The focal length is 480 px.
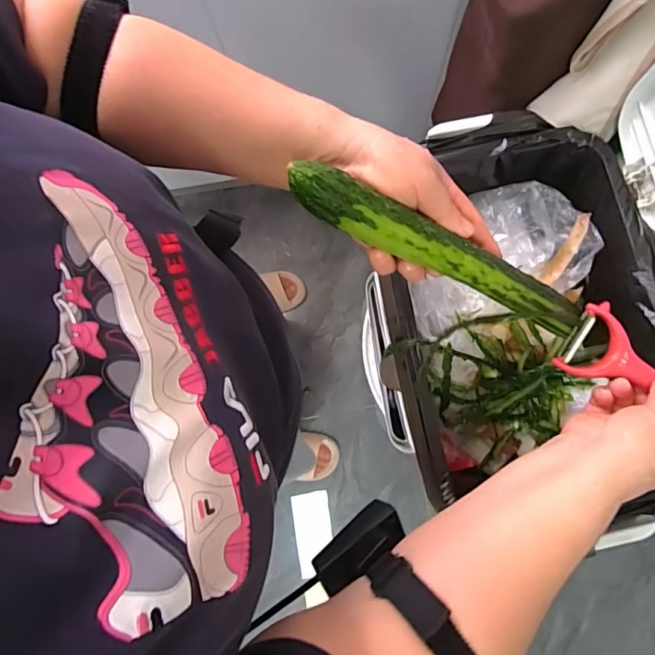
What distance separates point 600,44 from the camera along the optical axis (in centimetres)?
41.0

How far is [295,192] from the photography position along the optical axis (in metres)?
0.293

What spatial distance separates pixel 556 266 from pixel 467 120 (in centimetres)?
17.5

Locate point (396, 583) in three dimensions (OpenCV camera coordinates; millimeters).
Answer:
(42, 147, 295)

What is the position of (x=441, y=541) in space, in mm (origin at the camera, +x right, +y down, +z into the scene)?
(75, 134, 316)

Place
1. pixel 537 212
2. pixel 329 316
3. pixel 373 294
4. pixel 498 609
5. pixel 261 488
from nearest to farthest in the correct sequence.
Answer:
pixel 261 488 < pixel 498 609 < pixel 537 212 < pixel 373 294 < pixel 329 316

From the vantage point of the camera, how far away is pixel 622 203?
1.457 ft

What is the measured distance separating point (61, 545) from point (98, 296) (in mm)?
88

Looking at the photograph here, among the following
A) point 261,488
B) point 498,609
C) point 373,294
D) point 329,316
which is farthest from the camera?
point 329,316

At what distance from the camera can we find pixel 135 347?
8.04 inches

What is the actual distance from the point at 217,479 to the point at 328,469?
1013mm

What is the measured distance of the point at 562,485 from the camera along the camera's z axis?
31.7 cm

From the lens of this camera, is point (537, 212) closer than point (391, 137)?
No

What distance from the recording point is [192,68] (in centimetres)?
27.8

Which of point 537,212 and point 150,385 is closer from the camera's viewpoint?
point 150,385

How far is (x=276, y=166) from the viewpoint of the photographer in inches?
12.32

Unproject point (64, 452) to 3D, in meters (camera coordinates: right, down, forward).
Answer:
(-0.093, 0.043, 0.184)

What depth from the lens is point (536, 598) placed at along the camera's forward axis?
11.53 inches

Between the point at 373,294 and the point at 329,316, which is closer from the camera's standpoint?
the point at 373,294

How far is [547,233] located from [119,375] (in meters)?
0.436

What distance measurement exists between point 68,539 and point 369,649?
7.00 inches

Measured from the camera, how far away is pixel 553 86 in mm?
478

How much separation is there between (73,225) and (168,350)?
0.063 meters
